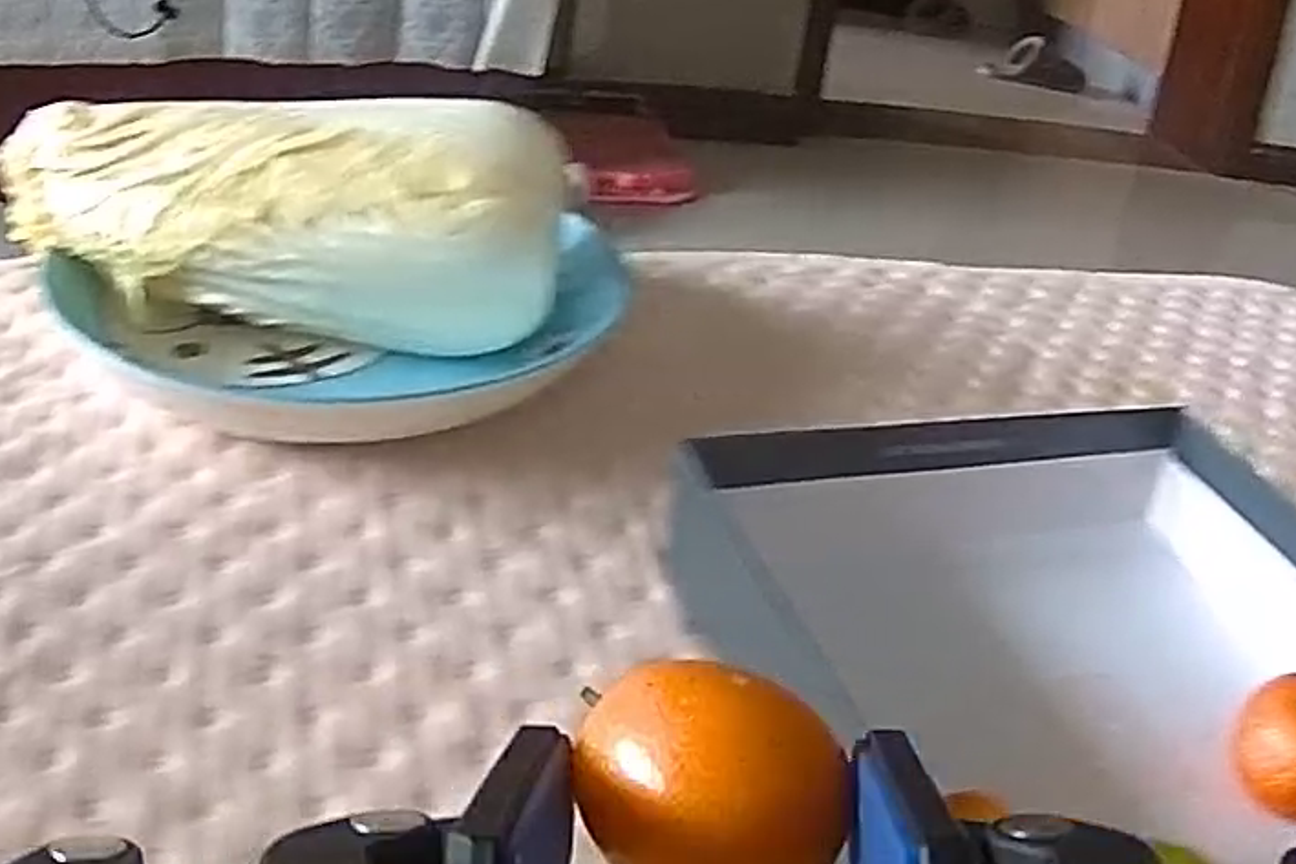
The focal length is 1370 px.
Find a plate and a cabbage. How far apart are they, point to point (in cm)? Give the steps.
Plate: at (326, 408), depth ~ 37.0 cm
Cabbage: at (397, 225), depth ~ 41.3 cm
Difference in the image plane ~ 5.9 cm
Depth difference = 41.3 - 37.0 = 4.3 cm
Distance = sqrt(difference in the image plane**2 + depth difference**2) = sqrt(5.9**2 + 4.3**2) = 7.3 cm
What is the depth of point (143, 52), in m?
1.57
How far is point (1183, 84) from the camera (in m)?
2.71
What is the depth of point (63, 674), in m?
0.30
